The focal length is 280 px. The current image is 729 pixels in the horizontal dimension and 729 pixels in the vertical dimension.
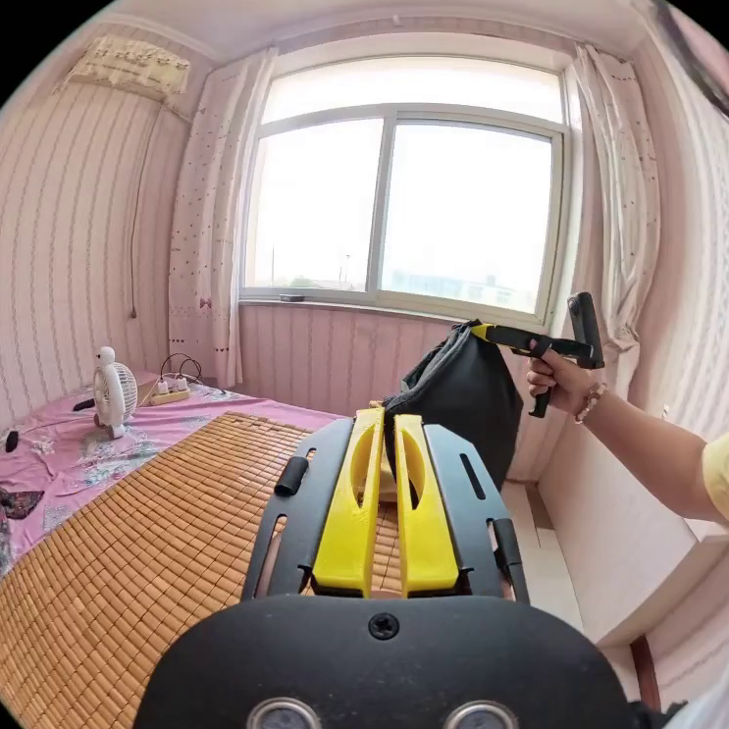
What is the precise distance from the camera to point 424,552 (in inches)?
2.31

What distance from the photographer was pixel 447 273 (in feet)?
5.336

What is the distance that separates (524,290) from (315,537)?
1819 mm

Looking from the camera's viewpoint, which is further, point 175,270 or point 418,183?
point 175,270

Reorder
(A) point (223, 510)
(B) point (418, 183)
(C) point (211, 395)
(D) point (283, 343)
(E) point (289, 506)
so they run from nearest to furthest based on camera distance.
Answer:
(E) point (289, 506) → (A) point (223, 510) → (C) point (211, 395) → (B) point (418, 183) → (D) point (283, 343)

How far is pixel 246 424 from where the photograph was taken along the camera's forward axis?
1035 mm

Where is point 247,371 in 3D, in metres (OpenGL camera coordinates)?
(-0.877, -0.031, -1.993)

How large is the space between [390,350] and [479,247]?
0.838 meters

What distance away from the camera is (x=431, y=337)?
156.7 centimetres

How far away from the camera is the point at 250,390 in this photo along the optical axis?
2020 mm

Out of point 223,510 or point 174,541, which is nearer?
point 174,541

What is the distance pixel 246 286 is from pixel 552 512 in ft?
8.391

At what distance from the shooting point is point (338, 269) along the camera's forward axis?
5.930 feet

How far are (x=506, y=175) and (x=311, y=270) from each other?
4.611ft

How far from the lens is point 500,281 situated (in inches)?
60.57

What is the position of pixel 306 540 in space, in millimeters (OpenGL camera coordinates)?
(-17, -46, -63)

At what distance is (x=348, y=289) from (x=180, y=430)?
1.300 m

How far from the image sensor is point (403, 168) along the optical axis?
1.526 meters

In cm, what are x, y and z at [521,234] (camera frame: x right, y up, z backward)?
(91.8, 82.6, -143.0)

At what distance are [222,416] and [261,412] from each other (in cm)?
17.1

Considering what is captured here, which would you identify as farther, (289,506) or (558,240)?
(558,240)

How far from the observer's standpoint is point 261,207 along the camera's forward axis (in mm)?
1842

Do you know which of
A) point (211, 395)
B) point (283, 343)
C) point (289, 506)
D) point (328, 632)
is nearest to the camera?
point (328, 632)
